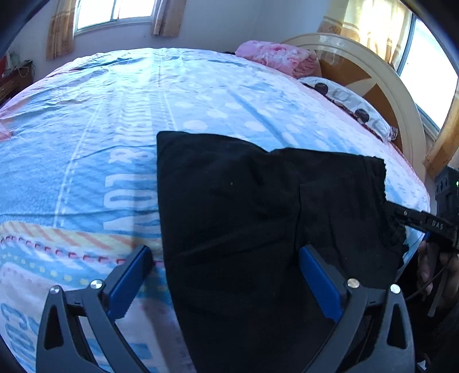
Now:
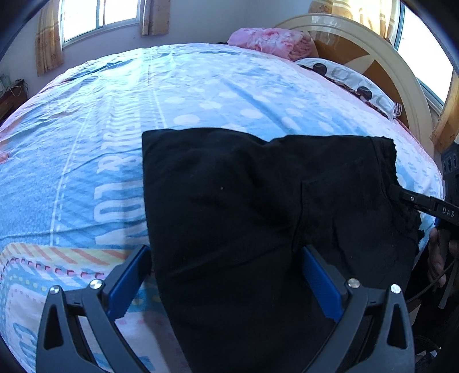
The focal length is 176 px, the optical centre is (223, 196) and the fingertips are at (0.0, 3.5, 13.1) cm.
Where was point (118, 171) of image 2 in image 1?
[130, 163]
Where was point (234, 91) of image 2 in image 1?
[240, 103]
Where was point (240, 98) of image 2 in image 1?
[244, 110]
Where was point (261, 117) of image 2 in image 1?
[263, 130]
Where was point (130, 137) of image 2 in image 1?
[141, 133]
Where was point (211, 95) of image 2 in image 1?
[218, 104]
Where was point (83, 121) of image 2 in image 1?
[93, 111]
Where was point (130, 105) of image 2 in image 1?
[141, 103]
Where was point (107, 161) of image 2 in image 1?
[119, 152]
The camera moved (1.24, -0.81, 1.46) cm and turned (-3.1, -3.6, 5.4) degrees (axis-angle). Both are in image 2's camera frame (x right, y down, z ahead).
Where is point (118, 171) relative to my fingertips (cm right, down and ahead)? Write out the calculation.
Match in image 1: (130, 163)
Lens distortion: too large to triangulate
Estimated depth ≈ 13.6 cm
Right of the camera ≈ -9.4 cm
Down from the camera ≈ -2.3 cm
From the fingertips = (right, down, depth) − fingertips = (-9.4, -2.3, 13.6) − (0.0, 3.5, 13.1) = (-9.4, -5.8, 0.5) cm
Between the fingers? no
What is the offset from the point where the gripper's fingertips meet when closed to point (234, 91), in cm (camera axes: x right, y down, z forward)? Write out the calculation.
Match in image 1: (240, 103)
Lens distortion: too large to triangulate
Estimated depth ≈ 27.0 cm
Right of the camera ≈ 1.9 cm
Down from the camera ≈ -18.6 cm
From the fingertips = (right, down, depth) − fingertips = (1.9, -18.6, 27.0) − (0.0, 3.5, 13.1) = (1.9, -22.1, 13.9) cm
Between the fingers? no
